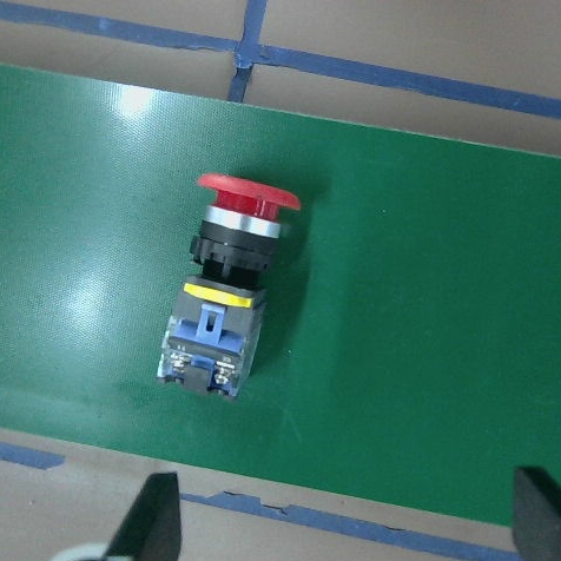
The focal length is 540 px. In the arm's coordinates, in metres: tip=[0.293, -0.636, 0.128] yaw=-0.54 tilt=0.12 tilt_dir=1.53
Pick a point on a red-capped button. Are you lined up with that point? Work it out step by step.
Red-capped button: pixel (241, 195)
Where the gripper would land: (341, 430)
Gap right in the image ≈ -0.035 m
Gap up in the image ≈ 0.091 m
Image right, in the arm's axes = (cos(yaw), sin(yaw)) = (cos(-0.54), sin(-0.54)) = (0.858, -0.514)
Image up, in the arm's axes = (-sin(yaw), cos(yaw)) = (0.514, 0.858)
Move = gap right × image right + gap up × image up = -0.035 × (0.858, -0.514) + 0.091 × (0.514, 0.858) = (0.017, 0.096) m
New position = tip + move = (0.293, -0.636) + (0.017, 0.096) = (0.310, -0.540) m
Length of the move = √(0.017² + 0.096²) = 0.097 m
Lined up (within 0.02 m)? 0.097 ≥ 0.02, so no
